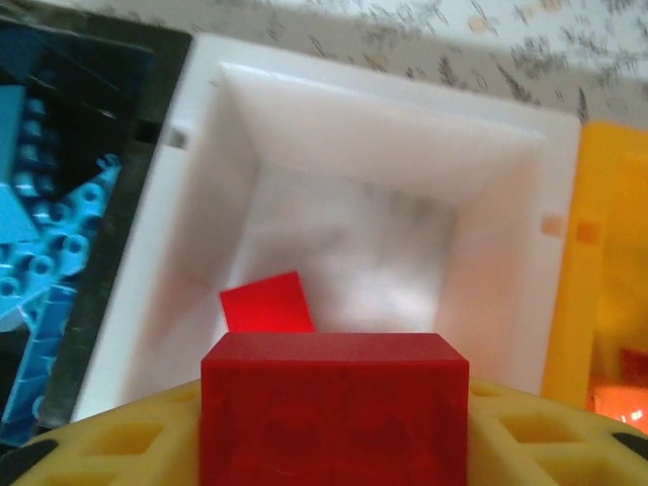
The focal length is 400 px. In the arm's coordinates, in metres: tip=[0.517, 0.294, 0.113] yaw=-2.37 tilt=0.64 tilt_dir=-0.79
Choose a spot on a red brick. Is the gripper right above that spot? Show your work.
Red brick: pixel (334, 405)
Spot straight below the gripper: (332, 393)
Offset right in the image ~ 0.001 m
Offset up in the image ~ 0.002 m
Image right, in the arm's axes = (cos(yaw), sin(yaw)) = (cos(-2.37), sin(-2.37)) = (-0.717, -0.697)
Image up, in the arm's axes = (-sin(yaw), cos(yaw)) = (0.697, -0.717)
Move = offset right * image right + offset up * image up = 0.001 * (-0.717, -0.697) + 0.002 * (0.697, -0.717) = (0.001, -0.002) m
Target = tip + move = (0.517, 0.294) + (0.001, -0.002) = (0.518, 0.292) m
Distance to move = sqrt(0.001**2 + (-0.002)**2) = 0.002 m
Lined up (within 0.02 m)? 0.002 < 0.02, so yes
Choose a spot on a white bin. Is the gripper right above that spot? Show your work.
White bin: pixel (506, 253)
Spot straight below the gripper: (332, 393)
Offset right in the image ~ 0.059 m
Offset up in the image ~ 0.038 m
Image right, in the arm's axes = (cos(yaw), sin(yaw)) = (cos(-2.37), sin(-2.37)) = (-0.717, -0.697)
Image up, in the arm's axes = (-sin(yaw), cos(yaw)) = (0.697, -0.717)
Move = offset right * image right + offset up * image up = 0.059 * (-0.717, -0.697) + 0.038 * (0.697, -0.717) = (-0.016, -0.068) m
Target = tip + move = (0.517, 0.294) + (-0.016, -0.068) = (0.501, 0.226) m
Distance to move = sqrt((-0.016)**2 + (-0.068)**2) = 0.070 m
Lined up (within 0.02 m)? 0.070 >= 0.02, so no
